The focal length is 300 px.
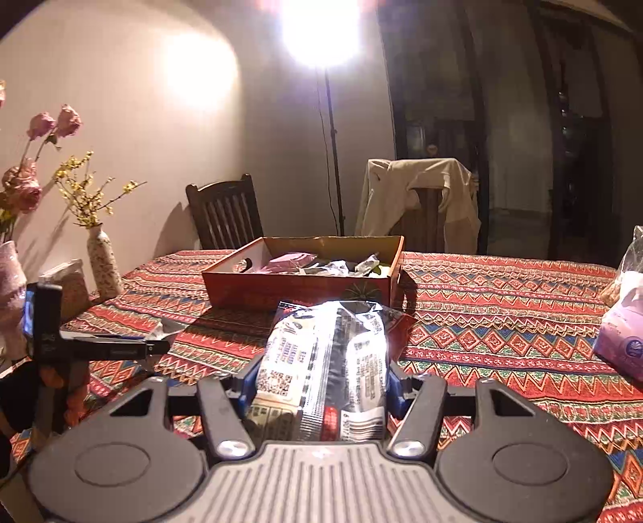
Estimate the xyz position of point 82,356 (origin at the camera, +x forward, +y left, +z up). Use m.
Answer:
(0.196, 0.212, -0.058)

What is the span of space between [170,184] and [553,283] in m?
1.15

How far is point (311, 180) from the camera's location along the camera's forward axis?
1787 millimetres

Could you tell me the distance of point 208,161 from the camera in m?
1.07

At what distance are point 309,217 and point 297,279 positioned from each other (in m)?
1.53

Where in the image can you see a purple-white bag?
[623,334]

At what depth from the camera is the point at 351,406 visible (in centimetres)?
10.1

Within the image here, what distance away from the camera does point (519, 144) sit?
4.819ft

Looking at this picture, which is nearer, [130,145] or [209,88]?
[130,145]

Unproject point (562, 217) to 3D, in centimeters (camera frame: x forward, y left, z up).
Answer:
(152.1, -164.4, 49.7)

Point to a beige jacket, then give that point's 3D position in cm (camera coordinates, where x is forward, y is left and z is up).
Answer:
(459, 198), at (111.9, -57.1, 38.5)

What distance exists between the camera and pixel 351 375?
111mm

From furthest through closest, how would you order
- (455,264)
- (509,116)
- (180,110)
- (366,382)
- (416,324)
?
(509,116) → (180,110) → (455,264) → (416,324) → (366,382)

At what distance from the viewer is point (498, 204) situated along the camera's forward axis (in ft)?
5.55

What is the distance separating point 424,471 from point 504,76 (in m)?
2.25

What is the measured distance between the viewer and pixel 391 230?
4.300 ft

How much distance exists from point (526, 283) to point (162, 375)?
0.63 m

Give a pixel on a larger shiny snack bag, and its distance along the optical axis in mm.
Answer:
[326, 362], 116 mm

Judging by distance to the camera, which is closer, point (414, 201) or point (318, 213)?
point (414, 201)

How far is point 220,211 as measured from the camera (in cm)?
113.9

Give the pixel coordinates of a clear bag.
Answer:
(627, 262)
